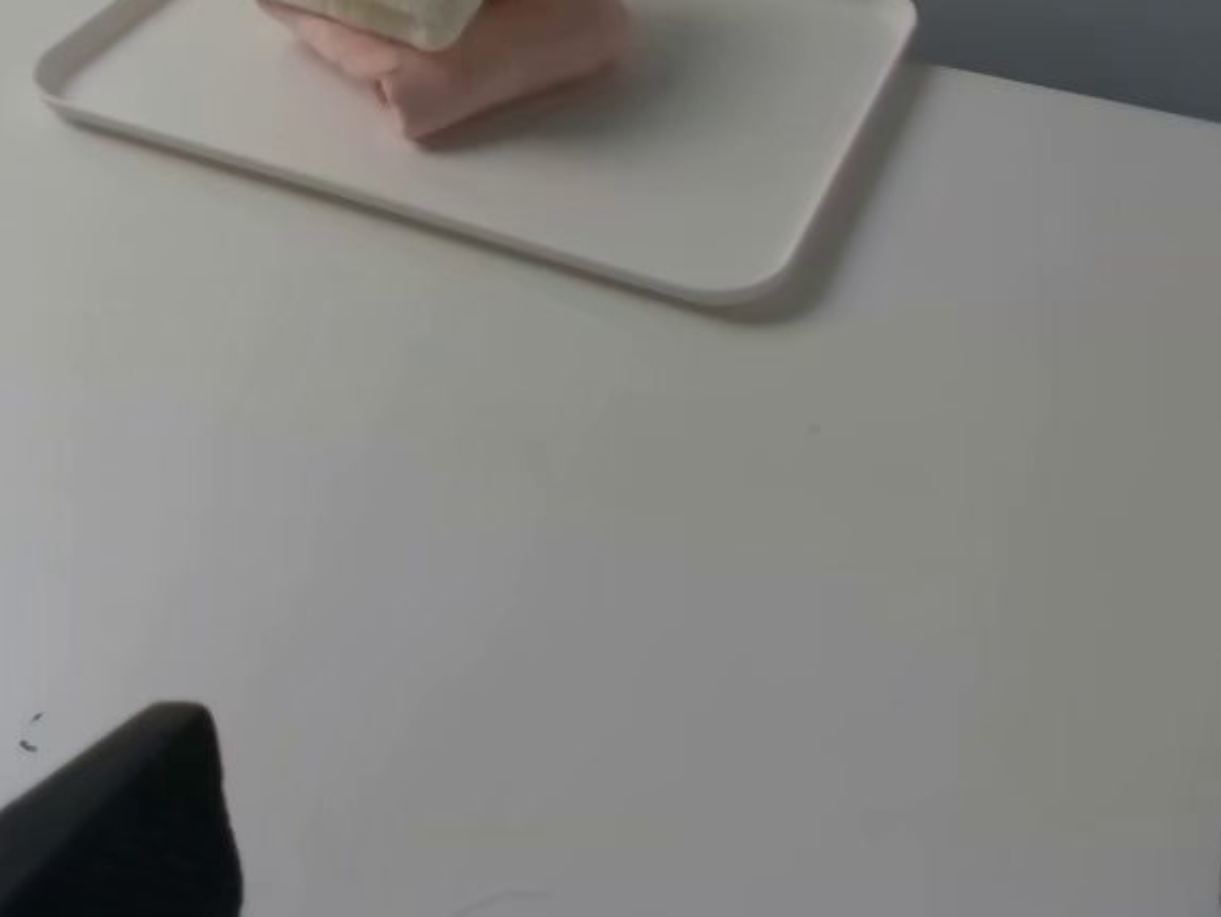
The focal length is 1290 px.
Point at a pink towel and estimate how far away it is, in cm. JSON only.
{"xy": [562, 28], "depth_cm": 60.7}
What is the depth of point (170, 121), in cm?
59.7
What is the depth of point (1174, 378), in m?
0.51
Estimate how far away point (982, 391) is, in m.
0.50
